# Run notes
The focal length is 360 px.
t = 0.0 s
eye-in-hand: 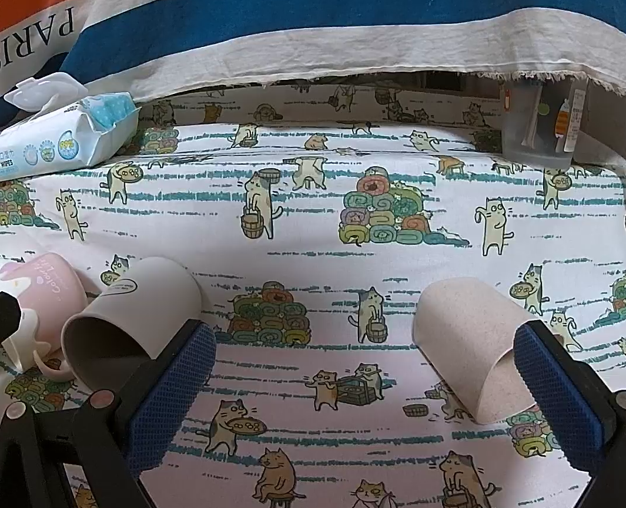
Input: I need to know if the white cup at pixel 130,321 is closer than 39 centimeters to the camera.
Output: yes
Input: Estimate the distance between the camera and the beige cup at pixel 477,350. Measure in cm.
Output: approx. 19.9 centimeters
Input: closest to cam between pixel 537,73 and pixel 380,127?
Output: pixel 537,73
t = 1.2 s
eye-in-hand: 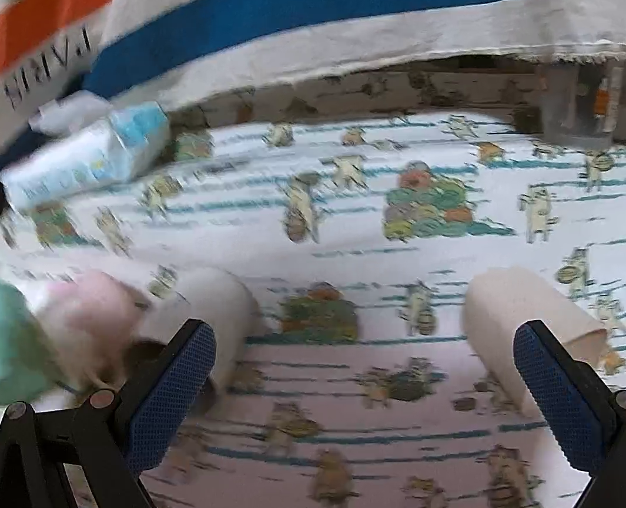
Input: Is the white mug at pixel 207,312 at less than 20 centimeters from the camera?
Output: no
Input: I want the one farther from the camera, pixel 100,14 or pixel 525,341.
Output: pixel 100,14
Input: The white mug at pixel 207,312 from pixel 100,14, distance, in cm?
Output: approx. 35.3 centimeters
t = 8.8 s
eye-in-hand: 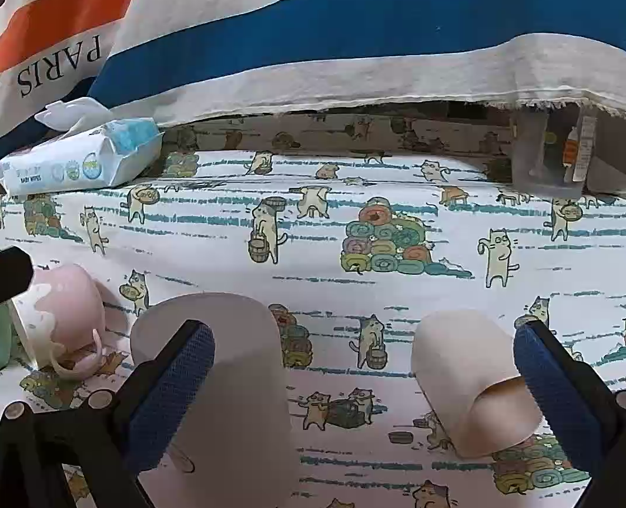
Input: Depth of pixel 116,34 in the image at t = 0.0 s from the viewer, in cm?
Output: approx. 28.6 centimeters
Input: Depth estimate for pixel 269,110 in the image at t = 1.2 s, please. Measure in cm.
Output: approx. 40.7 centimeters
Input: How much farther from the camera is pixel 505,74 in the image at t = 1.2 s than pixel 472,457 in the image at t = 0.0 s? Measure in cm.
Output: 17.8 centimeters
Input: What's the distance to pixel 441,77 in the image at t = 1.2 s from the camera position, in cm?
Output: approx. 37.2 centimeters
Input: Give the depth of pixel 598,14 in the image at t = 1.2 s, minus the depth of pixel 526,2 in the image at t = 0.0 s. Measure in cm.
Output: -4.1 centimeters
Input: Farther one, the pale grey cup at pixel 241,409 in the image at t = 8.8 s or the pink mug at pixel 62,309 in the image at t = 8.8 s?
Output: the pink mug
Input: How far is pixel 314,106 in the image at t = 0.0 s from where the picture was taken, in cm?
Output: approx. 40.8 centimeters
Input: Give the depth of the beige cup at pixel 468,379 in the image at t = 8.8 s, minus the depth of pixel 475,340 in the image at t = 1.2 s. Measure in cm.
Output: -6.8 centimeters
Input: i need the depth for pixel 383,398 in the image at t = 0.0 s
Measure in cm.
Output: approx. 24.2 centimeters
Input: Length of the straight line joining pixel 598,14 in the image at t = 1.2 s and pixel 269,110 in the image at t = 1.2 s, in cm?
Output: approx. 35.7 centimeters
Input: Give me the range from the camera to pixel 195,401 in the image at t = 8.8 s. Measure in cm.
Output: approx. 13.7 centimeters
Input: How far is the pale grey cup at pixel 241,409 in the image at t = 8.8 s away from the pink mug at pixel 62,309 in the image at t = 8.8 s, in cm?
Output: approx. 23.4 centimeters
